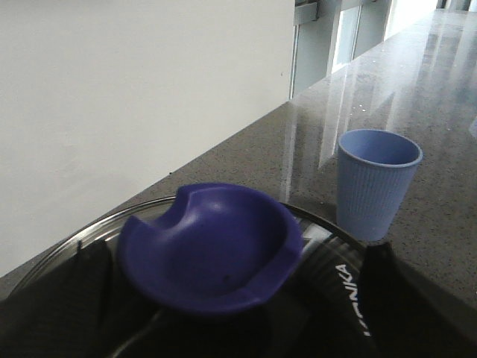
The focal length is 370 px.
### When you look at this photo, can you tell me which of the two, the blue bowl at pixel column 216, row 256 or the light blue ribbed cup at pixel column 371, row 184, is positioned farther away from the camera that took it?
The light blue ribbed cup.

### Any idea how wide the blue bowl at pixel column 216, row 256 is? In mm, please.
61 millimeters.

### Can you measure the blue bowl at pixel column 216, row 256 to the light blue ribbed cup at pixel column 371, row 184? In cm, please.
28.6 centimeters.

